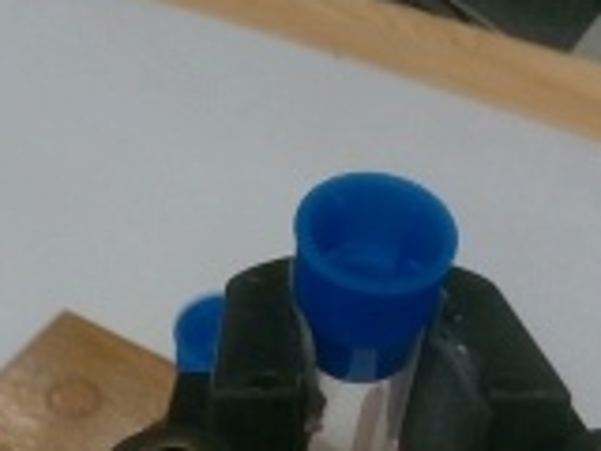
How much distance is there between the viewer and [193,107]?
14.95 inches

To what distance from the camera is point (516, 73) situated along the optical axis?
443 mm

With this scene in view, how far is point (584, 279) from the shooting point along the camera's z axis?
0.999ft

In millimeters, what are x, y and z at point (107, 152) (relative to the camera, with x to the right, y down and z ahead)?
(-84, -31, 354)

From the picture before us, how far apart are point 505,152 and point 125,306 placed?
0.18 meters

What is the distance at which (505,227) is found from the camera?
324mm

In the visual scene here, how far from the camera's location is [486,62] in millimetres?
451

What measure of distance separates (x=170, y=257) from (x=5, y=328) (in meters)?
0.07

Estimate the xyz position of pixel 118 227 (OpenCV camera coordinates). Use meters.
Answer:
(-0.072, 0.001, 0.320)

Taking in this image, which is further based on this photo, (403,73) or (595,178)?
(403,73)

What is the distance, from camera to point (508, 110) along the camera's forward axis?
418 mm

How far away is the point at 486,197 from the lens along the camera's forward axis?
1.108 feet

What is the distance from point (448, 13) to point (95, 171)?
1491mm

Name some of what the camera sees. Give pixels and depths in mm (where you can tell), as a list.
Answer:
- wooden rack (61, 411): 156 mm
- blue cap (373, 268)
- clear test tube (354, 449)

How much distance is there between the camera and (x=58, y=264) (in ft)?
1.00

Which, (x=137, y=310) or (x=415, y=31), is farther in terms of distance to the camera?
(x=415, y=31)

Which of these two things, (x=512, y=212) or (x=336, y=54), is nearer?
(x=512, y=212)

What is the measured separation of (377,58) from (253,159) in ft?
0.43
